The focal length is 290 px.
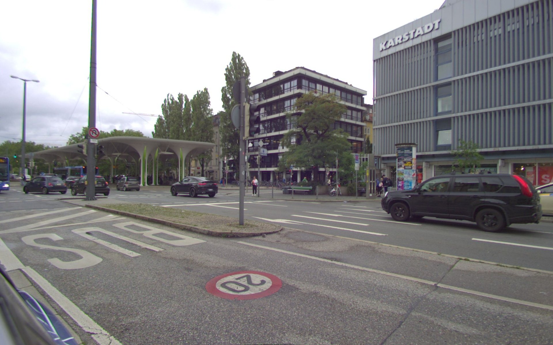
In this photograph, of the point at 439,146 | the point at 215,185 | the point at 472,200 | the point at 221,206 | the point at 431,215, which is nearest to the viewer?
the point at 472,200

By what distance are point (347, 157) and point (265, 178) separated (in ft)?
158

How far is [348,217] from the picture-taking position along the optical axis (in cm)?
1096

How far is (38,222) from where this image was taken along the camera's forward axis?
889cm

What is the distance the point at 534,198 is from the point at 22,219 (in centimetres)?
1534

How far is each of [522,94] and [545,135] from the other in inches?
167

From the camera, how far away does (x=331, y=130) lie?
89.6 ft

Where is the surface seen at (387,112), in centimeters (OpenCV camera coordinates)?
(1549, -770, 3864)

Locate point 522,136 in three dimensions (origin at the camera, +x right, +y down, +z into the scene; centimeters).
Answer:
(2343, -323, 2692)

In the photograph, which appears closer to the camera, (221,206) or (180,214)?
(180,214)

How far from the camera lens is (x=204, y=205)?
15.2 meters

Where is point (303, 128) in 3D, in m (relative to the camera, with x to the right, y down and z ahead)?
(2.87, -3.95, 26.77)

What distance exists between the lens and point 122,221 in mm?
9060

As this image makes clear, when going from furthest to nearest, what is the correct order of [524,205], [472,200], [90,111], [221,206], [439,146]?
[439,146] → [90,111] → [221,206] → [472,200] → [524,205]

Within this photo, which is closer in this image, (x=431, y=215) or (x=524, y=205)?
(x=524, y=205)

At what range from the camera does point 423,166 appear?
36067mm

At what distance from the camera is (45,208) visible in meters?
12.9

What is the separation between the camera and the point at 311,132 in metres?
30.2

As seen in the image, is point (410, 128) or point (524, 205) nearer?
point (524, 205)

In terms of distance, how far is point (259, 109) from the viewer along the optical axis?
736 cm

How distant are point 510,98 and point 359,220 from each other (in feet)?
94.1

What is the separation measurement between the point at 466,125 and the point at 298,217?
29.6 meters

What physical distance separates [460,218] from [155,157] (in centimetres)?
4807
